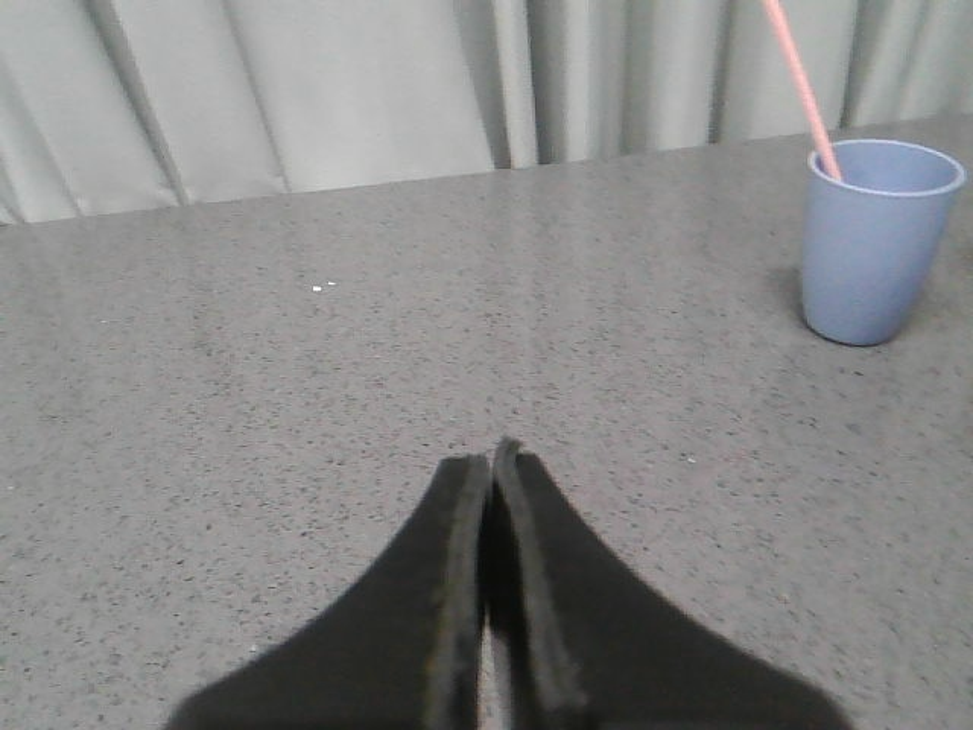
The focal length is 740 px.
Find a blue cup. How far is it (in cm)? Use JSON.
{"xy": [873, 224], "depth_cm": 40.1}
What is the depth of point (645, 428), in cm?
40.7
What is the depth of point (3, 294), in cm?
57.4
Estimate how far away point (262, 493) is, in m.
0.385
